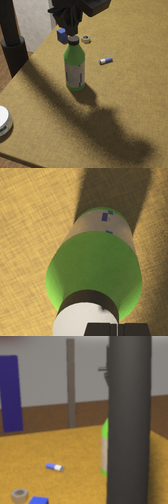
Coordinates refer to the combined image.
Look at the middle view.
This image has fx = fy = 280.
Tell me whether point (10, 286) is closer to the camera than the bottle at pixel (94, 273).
no
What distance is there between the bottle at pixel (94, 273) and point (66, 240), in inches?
about 1.9 in
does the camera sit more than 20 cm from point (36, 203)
yes
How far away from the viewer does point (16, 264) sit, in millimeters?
about 307 mm
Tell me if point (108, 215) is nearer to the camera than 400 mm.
yes
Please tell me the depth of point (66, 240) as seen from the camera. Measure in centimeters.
about 18.9 cm
